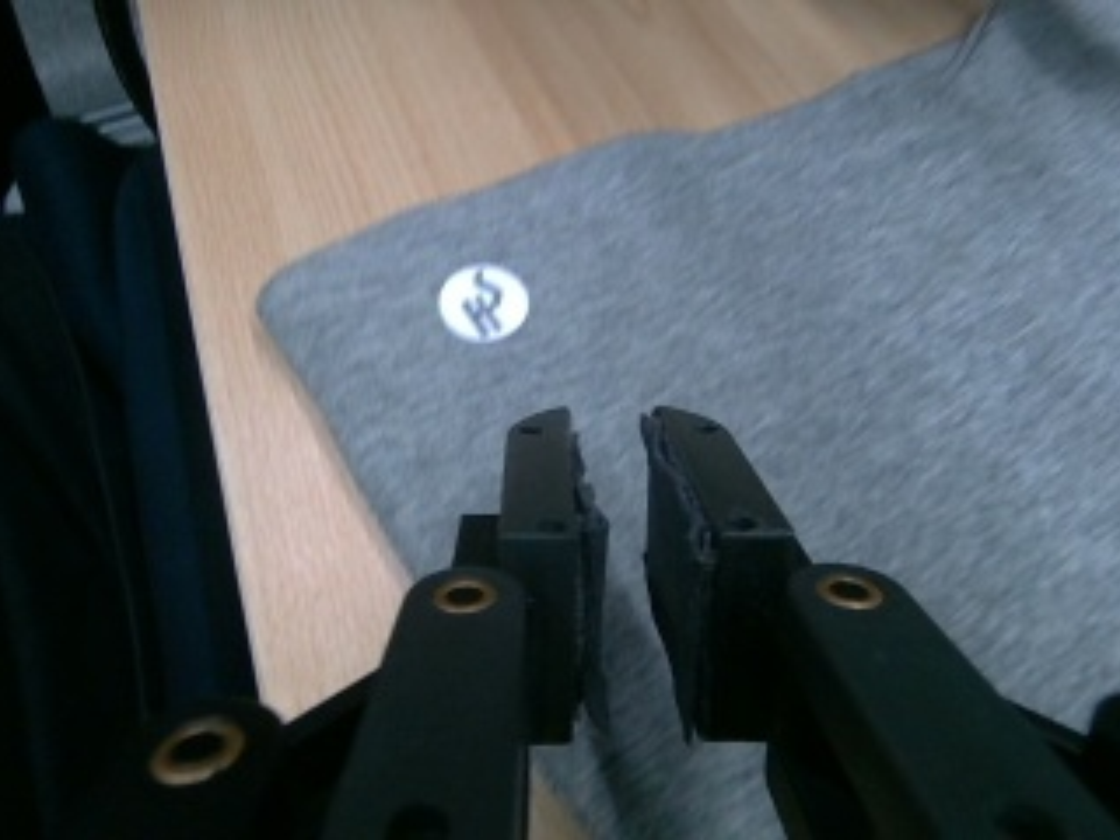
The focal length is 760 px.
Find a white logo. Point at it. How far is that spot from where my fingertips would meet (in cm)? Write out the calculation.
Where the fingertips would meet: at (608, 464), depth ≈ 11.2 cm
White logo: at (484, 302), depth ≈ 20.4 cm
Ahead = object depth - fingertip depth = 20.4 - 11.2 = 9.2 cm
Right of the fingertips ≈ -2.6 cm
Down from the fingertips ≈ -3.8 cm
Total distance = √(ahead² + right² + down²) = √(9.2² + (-2.6)² + (-3.8)²) = 10.3 cm
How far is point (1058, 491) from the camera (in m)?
0.18
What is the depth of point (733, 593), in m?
0.08
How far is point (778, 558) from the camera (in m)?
0.08
